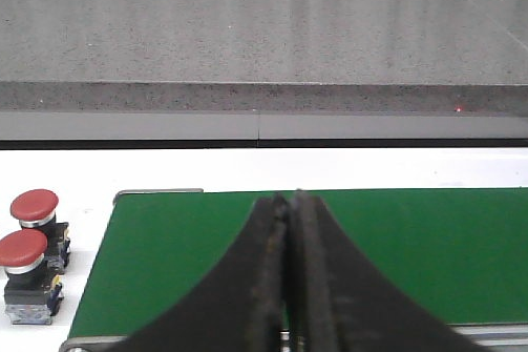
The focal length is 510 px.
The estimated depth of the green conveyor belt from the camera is 41.1 centimetres.
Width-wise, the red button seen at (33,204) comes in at 3.8 centimetres.
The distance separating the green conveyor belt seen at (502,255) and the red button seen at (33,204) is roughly 39.1 centimetres.
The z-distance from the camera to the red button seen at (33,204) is 44.5 centimetres.
